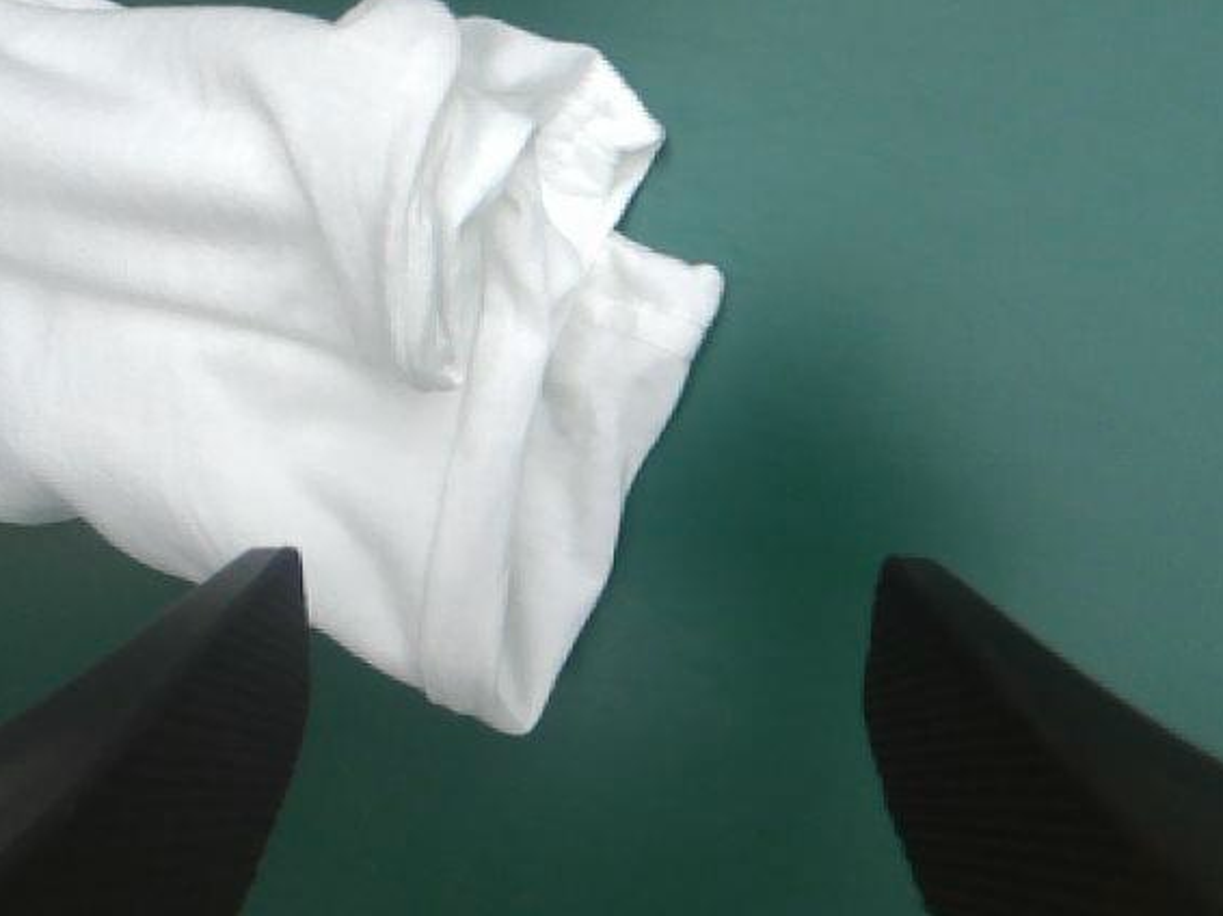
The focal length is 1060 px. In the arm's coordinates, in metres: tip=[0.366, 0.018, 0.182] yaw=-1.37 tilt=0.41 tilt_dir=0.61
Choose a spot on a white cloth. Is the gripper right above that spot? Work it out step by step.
White cloth: pixel (249, 277)
Going straight down, the gripper lands at: (665, 508)
Error right in the image ≈ -0.084 m
Error up in the image ≈ 0.047 m
Image right, in the arm's axes = (cos(yaw), sin(yaw)) = (cos(-1.37), sin(-1.37)) = (0.199, -0.980)
Image up, in the arm's axes = (-sin(yaw), cos(yaw)) = (0.980, 0.199)
Move = error right · image right + error up · image up = -0.084 · (0.199, -0.980) + 0.047 · (0.980, 0.199) = (0.029, 0.092) m
Goal = tip + move = (0.366, 0.018) + (0.029, 0.092) = (0.395, 0.110) m
Length of the move = √(0.029² + 0.092²) = 0.096 m
Lined up (within 0.02 m)? 0.096 ≥ 0.02, so no
